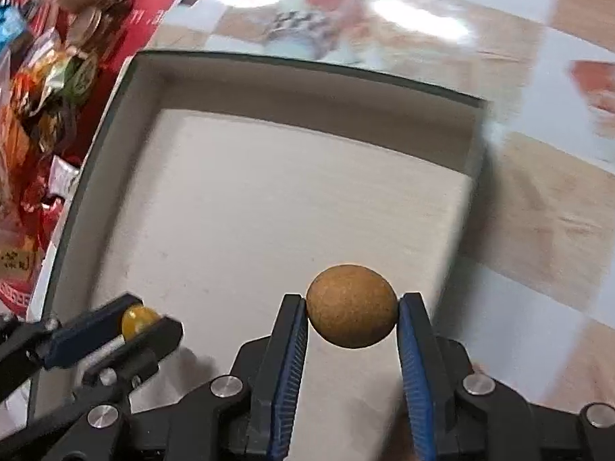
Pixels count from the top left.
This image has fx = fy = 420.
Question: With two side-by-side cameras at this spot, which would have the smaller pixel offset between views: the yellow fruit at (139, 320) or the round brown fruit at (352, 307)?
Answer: the yellow fruit

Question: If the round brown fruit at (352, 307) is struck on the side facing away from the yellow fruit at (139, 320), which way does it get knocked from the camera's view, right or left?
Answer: left

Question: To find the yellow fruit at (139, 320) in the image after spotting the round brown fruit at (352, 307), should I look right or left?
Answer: left

